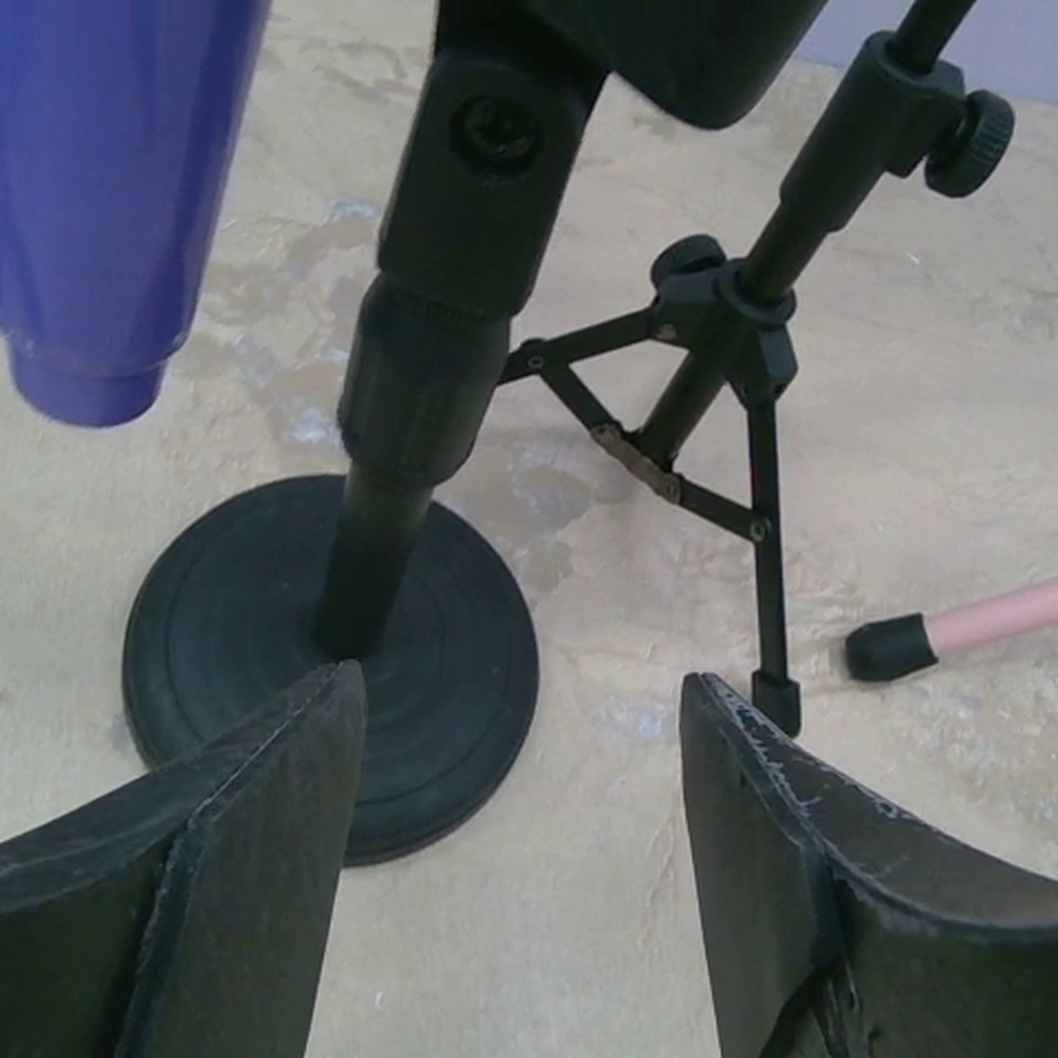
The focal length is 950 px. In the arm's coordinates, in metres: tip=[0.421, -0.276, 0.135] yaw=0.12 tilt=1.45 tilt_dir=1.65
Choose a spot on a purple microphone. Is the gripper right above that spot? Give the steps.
Purple microphone: pixel (104, 78)
Where the gripper would land: (407, 883)
Error right in the picture ~ -0.064 m
Error up in the picture ~ 0.038 m
Picture right, in the arm's axes = (cos(yaw), sin(yaw)) = (cos(0.12), sin(0.12)) = (0.993, 0.120)
Picture up, in the arm's axes = (-sin(yaw), cos(yaw)) = (-0.120, 0.993)
Move = error right * picture right + error up * picture up = -0.064 * (0.993, 0.120) + 0.038 * (-0.120, 0.993) = (-0.068, 0.030) m
Goal = tip + move = (0.421, -0.276) + (-0.068, 0.030) = (0.353, -0.246) m
Distance to move = sqrt((-0.068)**2 + 0.030**2) = 0.074 m
Lined up (within 0.02 m)? 0.074 >= 0.02, so no
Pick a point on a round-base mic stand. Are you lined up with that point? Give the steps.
Round-base mic stand: pixel (364, 605)
Where the gripper would land: (407, 883)
Error right in the picture ~ -0.022 m
Error up in the picture ~ 0.049 m
Picture right, in the arm's axes = (cos(yaw), sin(yaw)) = (cos(0.12), sin(0.12)) = (0.993, 0.120)
Picture up, in the arm's axes = (-sin(yaw), cos(yaw)) = (-0.120, 0.993)
Move = error right * picture right + error up * picture up = -0.022 * (0.993, 0.120) + 0.049 * (-0.120, 0.993) = (-0.028, 0.046) m
Goal = tip + move = (0.421, -0.276) + (-0.028, 0.046) = (0.393, -0.230) m
Distance to move = sqrt((-0.028)**2 + 0.046**2) = 0.054 m
Lined up (within 0.02 m)? 0.054 >= 0.02, so no
